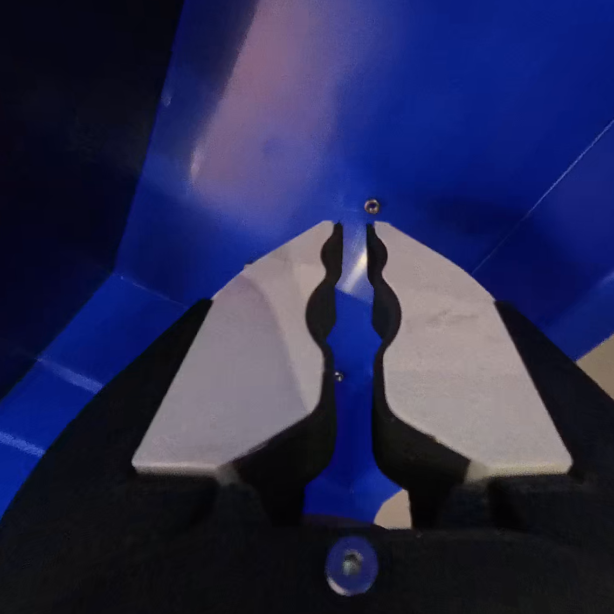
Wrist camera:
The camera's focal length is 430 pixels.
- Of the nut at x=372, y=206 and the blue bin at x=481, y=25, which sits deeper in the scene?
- The farther one is the nut.
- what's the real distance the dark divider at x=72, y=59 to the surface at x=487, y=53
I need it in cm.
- The distance is about 10.5 centimetres.
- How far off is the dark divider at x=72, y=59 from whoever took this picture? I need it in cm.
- Estimated at 9.6 centimetres.
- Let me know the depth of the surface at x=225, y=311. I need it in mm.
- The camera is 94 millimetres from the surface at x=225, y=311.
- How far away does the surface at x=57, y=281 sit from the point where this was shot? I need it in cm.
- Close to 15.6 centimetres.
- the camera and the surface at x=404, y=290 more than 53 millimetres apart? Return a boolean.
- True
